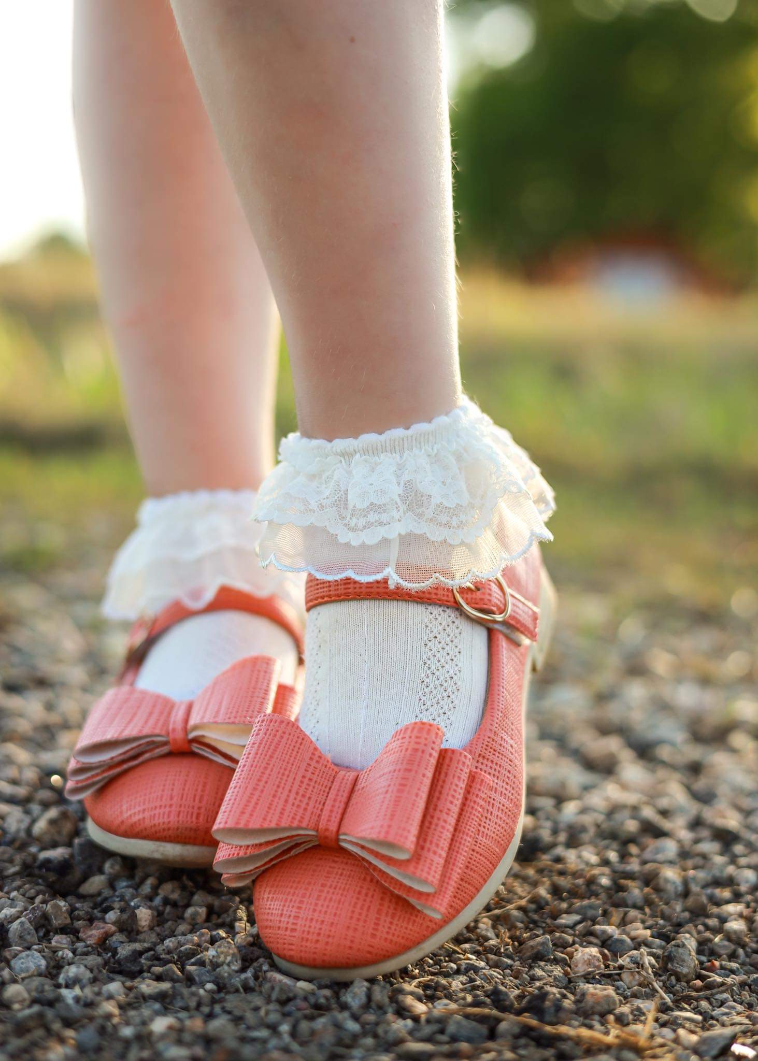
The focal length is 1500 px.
the lace trim sock near (403, 541) width (mm) ... 73
nearest to cam (the coral mary jane shoe near (388, 812)|the white sock near (194, 577)) ... coral mary jane shoe
distance from camera to the lace trim sock near (403, 541) (mm) ... 456
estimated width of the white sock near (194, 577) (mm) ... 69
3D distance between the coral mary jane shoe near (388, 812) and the white sock near (194, 577) (mm) ... 177
